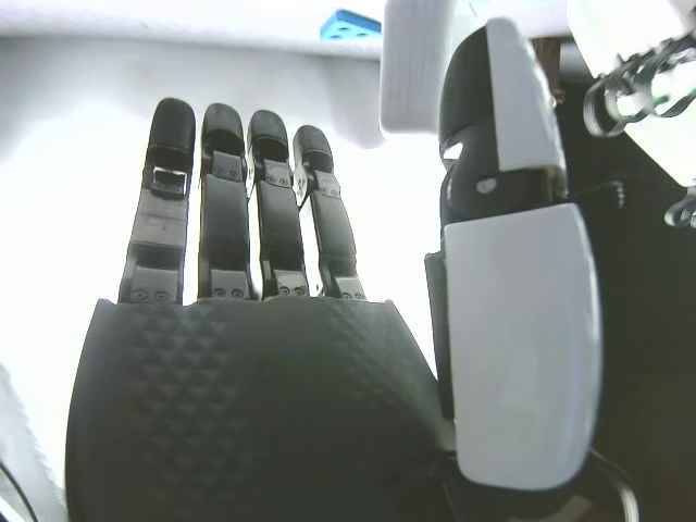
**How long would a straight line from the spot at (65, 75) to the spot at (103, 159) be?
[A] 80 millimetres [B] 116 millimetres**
A

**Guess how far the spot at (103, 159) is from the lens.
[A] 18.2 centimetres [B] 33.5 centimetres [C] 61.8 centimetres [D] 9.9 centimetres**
B

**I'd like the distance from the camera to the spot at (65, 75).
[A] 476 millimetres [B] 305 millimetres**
B

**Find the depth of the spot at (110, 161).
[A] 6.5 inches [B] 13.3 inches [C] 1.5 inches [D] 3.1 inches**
B

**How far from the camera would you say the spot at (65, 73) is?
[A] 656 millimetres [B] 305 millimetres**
B

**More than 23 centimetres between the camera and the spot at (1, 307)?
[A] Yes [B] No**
A

